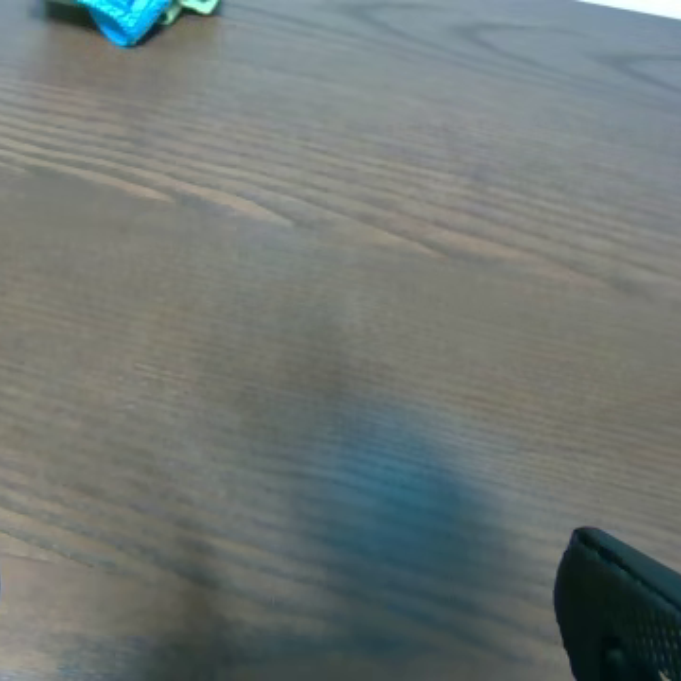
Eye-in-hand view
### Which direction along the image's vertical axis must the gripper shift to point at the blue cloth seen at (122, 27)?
The gripper should go up.

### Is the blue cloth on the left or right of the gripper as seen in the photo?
My answer: left.

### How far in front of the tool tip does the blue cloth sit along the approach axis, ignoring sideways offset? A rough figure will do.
About 349 millimeters along the axis.

